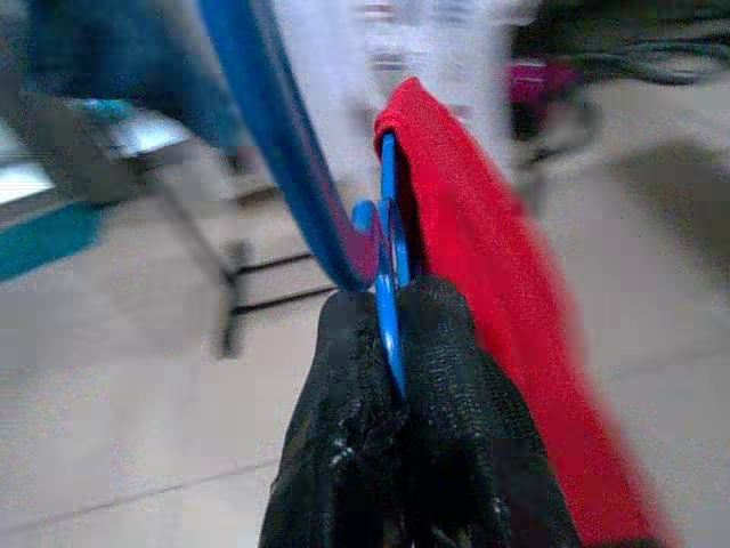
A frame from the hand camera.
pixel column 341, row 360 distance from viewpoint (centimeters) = 6.5
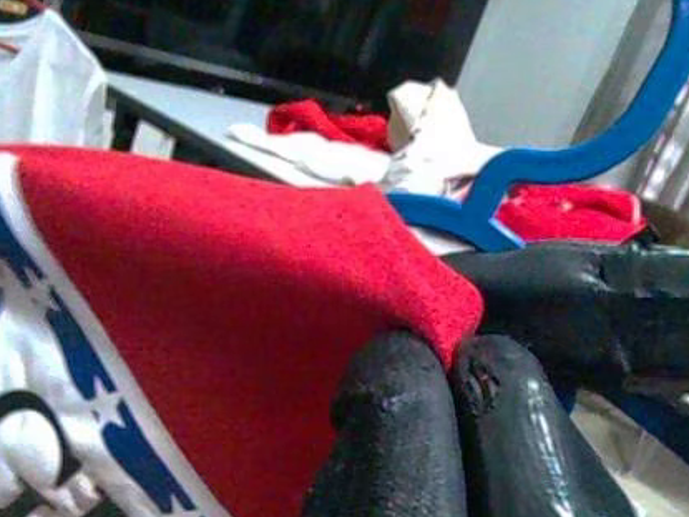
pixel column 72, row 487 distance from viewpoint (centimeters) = 16.0
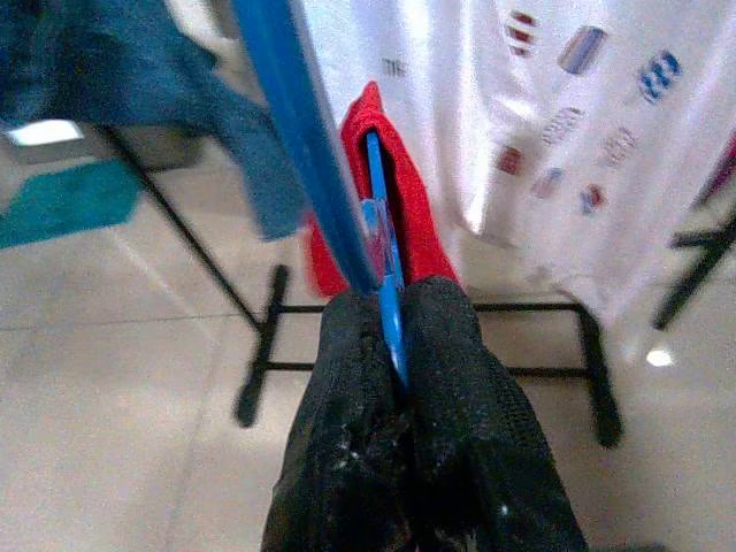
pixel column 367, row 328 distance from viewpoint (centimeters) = 7.6
